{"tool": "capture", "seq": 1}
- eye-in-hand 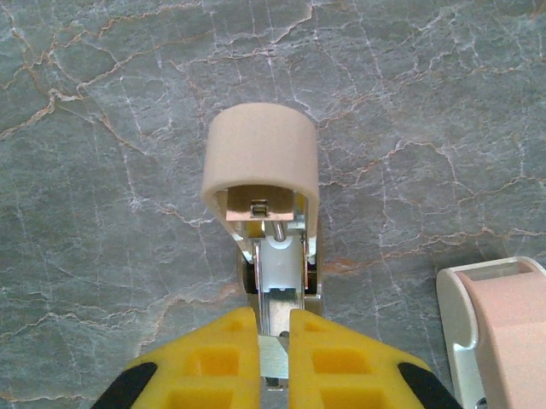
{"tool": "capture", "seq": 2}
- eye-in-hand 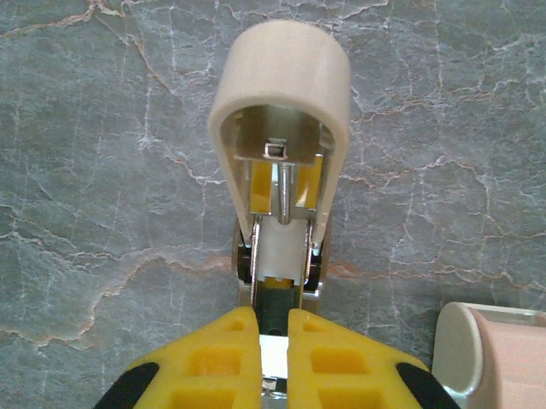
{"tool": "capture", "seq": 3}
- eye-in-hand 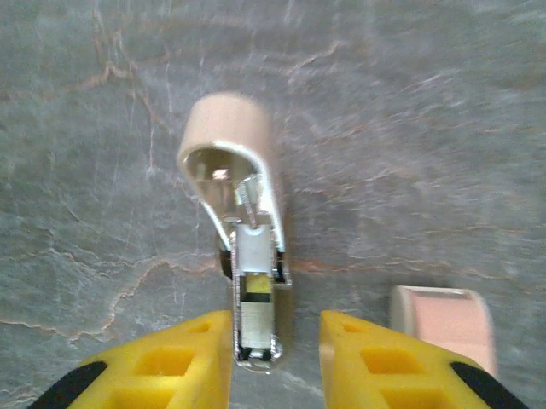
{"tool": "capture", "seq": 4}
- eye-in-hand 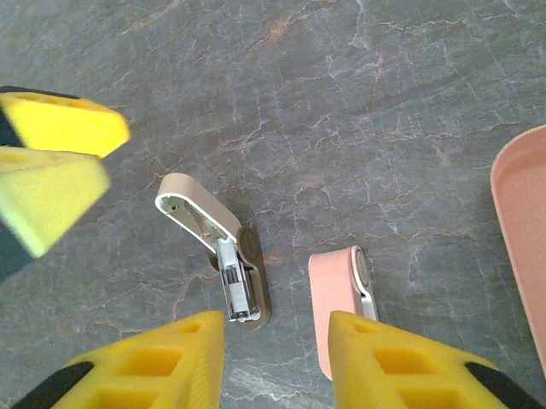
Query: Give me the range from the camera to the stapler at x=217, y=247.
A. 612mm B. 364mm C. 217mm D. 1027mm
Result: C
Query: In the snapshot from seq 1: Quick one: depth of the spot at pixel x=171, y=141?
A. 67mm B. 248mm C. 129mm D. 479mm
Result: C
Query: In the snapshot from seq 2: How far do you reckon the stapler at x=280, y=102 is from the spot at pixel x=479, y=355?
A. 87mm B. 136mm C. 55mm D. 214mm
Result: A
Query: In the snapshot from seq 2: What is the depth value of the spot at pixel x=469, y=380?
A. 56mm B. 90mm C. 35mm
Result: B
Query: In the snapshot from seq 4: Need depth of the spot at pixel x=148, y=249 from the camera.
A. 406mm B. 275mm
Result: B
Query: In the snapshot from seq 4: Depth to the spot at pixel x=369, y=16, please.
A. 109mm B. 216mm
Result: B
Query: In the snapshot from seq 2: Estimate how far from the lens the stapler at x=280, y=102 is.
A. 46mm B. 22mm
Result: A
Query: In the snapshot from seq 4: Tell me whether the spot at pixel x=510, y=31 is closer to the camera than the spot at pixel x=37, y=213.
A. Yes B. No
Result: B
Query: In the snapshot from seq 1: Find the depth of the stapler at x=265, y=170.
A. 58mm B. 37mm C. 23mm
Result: A
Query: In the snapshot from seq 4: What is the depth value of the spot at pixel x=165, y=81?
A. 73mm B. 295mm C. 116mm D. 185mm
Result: B
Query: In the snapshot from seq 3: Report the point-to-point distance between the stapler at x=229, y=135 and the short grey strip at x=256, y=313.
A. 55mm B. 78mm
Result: B
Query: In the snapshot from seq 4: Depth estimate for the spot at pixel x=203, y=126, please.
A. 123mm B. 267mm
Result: B
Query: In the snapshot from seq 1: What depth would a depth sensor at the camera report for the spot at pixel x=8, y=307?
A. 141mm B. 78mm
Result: A
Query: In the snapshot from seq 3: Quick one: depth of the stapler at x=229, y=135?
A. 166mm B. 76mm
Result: B
